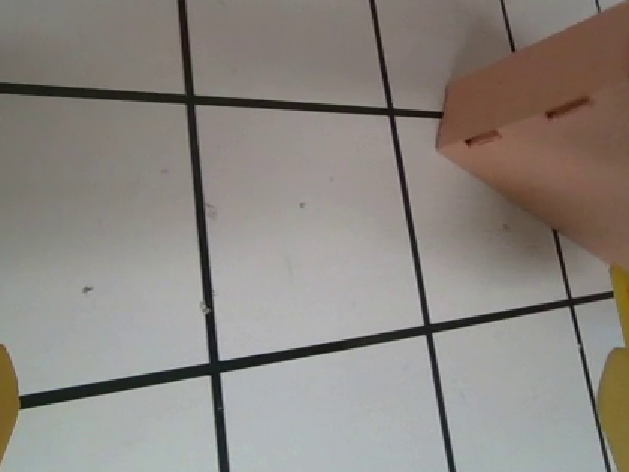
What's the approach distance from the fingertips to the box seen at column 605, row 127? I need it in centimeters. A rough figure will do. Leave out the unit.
14
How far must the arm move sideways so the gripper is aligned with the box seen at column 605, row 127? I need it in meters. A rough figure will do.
0.12 to the right
